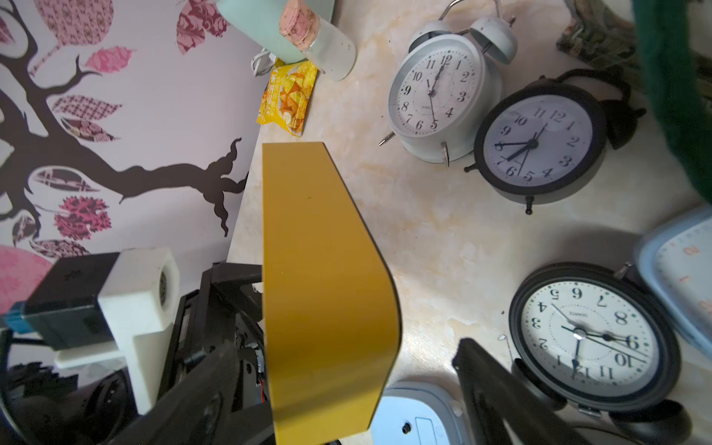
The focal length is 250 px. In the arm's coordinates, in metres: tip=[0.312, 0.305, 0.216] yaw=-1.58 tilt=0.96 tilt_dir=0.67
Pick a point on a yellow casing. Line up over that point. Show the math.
Yellow casing: at (328, 270)
Spot straight below the gripper: (488, 310)
Error right in the image ≈ 0.009 m (as if seen from straight overhead; perspective puts the point's pixel left of the landing spot)
Error up in the image ≈ 0.029 m
Image right, in the arm's axes = (cos(yaw), sin(yaw)) = (cos(-1.58), sin(-1.58)) = (-0.009, -1.000)
Image up, in the arm's axes = (-sin(yaw), cos(yaw)) = (1.000, -0.009)
Move = error right · image right + error up · image up = 0.009 · (-0.009, -1.000) + 0.029 · (1.000, -0.009) = (0.029, -0.009) m
Target = tip + move = (0.312, 0.305) + (0.029, -0.009) = (0.341, 0.296) m
Distance to move = √(0.029² + (-0.009)²) = 0.030 m
Lined up already (within 0.02 m)? 0.030 ≥ 0.02, so no
